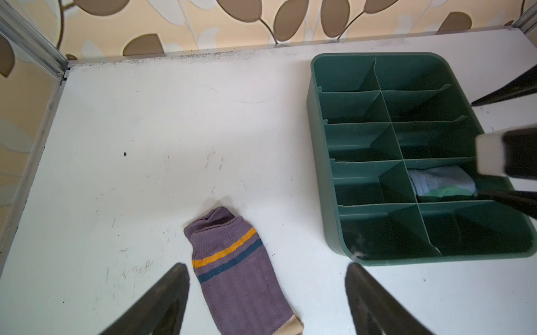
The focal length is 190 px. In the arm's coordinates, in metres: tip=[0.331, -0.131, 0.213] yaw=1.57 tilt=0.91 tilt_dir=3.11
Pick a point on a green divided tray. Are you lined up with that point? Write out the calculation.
Green divided tray: pixel (373, 107)
Going straight down, the gripper lands at: (260, 266)
Offset right in the image ≈ 0.196 m
Offset up in the image ≈ 0.235 m
Image right, in the arm's axes = (cos(yaw), sin(yaw)) = (cos(1.57), sin(1.57)) = (0.001, 1.000)
Image up, in the arm's axes = (-sin(yaw), cos(yaw)) = (-1.000, 0.001)
Move = offset right * image right + offset up * image up = 0.196 * (0.001, 1.000) + 0.235 * (-1.000, 0.001) = (-0.235, 0.196) m
Target = tip + move = (0.331, -0.131) + (-0.235, 0.196) = (0.096, 0.065) m
Distance to move = sqrt((-0.235)^2 + 0.196^2) = 0.306 m
Lined up (within 0.02 m)? 0.306 >= 0.02, so no
